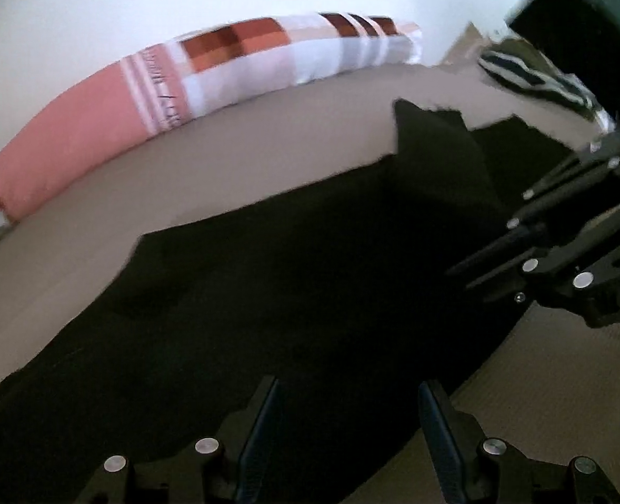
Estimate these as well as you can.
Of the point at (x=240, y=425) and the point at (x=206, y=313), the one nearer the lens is the point at (x=240, y=425).
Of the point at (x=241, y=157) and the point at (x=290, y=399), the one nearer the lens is the point at (x=290, y=399).
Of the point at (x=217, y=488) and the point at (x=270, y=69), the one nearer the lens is the point at (x=217, y=488).
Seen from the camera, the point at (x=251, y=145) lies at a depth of 38.2 cm.
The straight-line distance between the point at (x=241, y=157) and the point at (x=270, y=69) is 24.5 cm.
